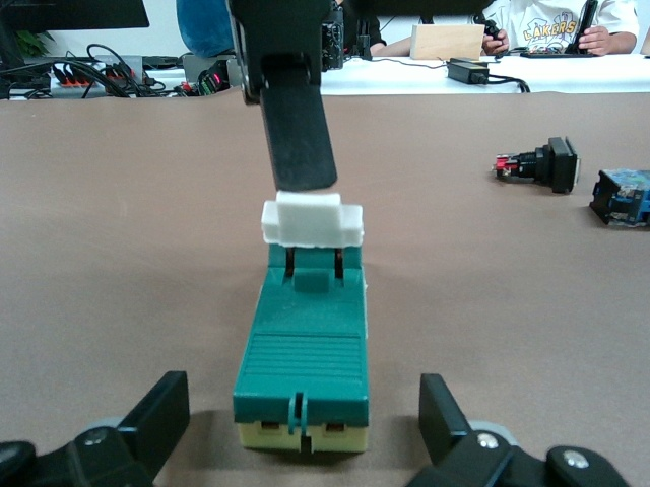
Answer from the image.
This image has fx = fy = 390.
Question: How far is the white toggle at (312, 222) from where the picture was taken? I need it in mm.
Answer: 156

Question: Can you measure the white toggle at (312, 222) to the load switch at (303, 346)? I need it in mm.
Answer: 48

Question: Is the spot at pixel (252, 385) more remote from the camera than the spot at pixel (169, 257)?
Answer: No.

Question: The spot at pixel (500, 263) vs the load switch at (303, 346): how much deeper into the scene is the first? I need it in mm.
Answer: 97

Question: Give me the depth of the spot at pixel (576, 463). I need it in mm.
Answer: 93

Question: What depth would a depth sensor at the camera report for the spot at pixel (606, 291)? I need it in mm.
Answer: 212

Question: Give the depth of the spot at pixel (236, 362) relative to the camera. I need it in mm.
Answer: 172

